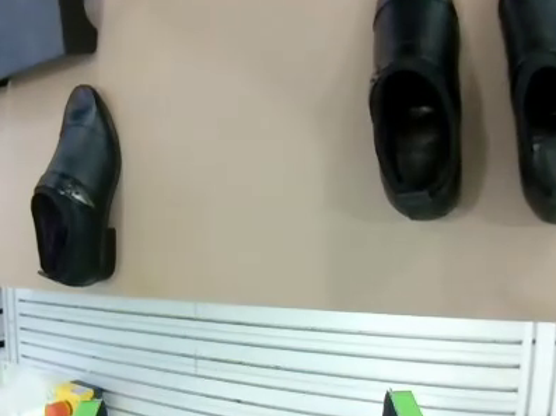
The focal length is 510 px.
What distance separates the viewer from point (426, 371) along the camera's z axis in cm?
60.1

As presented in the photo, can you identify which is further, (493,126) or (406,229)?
(406,229)

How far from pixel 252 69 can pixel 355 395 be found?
0.43 m

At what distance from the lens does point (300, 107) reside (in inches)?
21.36

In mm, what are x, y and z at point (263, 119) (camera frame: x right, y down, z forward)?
(-15, -98, 562)

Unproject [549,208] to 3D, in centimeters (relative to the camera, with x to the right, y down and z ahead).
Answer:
(21.3, -0.5, 36.1)

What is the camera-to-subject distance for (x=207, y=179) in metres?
0.59

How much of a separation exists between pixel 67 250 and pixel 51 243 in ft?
0.10

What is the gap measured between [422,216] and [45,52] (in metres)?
0.55

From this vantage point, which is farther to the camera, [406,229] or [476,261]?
[406,229]

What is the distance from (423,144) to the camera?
45.7cm

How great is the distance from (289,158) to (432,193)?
0.20 metres

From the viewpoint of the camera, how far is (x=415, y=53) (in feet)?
1.34

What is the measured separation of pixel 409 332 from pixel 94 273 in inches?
16.03

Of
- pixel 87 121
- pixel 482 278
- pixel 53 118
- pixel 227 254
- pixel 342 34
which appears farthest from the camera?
pixel 53 118

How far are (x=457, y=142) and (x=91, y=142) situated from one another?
44.5 centimetres

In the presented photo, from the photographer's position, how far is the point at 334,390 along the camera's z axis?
65.4 cm

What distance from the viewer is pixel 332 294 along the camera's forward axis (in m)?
0.52

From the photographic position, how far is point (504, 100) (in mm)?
450

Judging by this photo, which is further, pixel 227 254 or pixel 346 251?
pixel 227 254

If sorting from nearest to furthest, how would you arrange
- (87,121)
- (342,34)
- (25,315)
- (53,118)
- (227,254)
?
(342,34) → (227,254) → (87,121) → (53,118) → (25,315)

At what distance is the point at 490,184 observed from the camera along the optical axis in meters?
0.46

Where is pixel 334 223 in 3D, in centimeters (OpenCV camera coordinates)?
(5.8, 1.5, 52.3)
